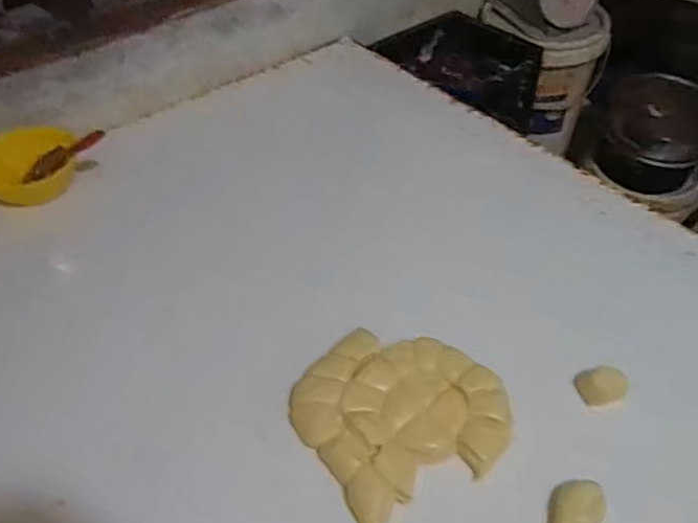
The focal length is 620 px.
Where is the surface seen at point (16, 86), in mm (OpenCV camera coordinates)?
(-550, -289, 1009)

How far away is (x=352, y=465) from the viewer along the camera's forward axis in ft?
2.110

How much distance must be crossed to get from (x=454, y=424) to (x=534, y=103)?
104.0 cm

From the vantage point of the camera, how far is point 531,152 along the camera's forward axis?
1.064 meters

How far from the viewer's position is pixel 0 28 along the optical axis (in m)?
0.961

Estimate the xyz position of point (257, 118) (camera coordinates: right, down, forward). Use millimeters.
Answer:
(-183, -286, 1234)

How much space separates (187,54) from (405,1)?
53.4 cm

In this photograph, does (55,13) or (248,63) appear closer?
(55,13)

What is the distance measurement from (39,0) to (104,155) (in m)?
0.257

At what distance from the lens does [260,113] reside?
4.060 feet

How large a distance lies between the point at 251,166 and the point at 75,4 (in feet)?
1.331

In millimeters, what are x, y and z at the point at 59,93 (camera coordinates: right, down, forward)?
(-494, -286, 1043)

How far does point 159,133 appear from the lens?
1.117 meters

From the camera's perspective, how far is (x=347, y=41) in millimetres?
1323

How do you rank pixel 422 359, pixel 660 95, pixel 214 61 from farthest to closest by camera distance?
1. pixel 660 95
2. pixel 214 61
3. pixel 422 359

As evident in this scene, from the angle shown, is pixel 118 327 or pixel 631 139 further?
pixel 631 139

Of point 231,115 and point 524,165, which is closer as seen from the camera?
point 524,165

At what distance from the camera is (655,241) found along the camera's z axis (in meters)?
0.930

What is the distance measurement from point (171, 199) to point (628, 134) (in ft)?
3.811

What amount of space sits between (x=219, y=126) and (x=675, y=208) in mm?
1181

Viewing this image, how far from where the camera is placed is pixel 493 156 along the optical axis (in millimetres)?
1110

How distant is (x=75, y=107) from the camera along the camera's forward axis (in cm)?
106.3

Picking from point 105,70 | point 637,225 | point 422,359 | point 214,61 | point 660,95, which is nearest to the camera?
point 422,359
